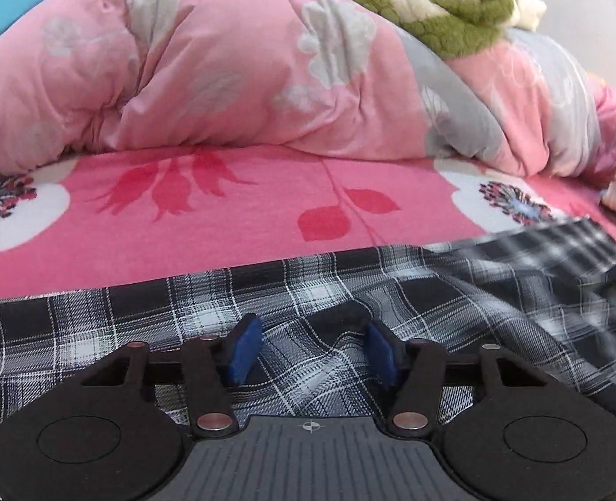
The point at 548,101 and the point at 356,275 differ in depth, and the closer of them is the point at 356,275.
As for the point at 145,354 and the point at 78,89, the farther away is the point at 78,89.
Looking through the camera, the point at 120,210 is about 230 millimetres away.
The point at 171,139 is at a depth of 291 millimetres.
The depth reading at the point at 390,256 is 222 millimetres.
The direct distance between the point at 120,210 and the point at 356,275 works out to 184 millimetres.
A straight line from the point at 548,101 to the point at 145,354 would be 552 millimetres long.
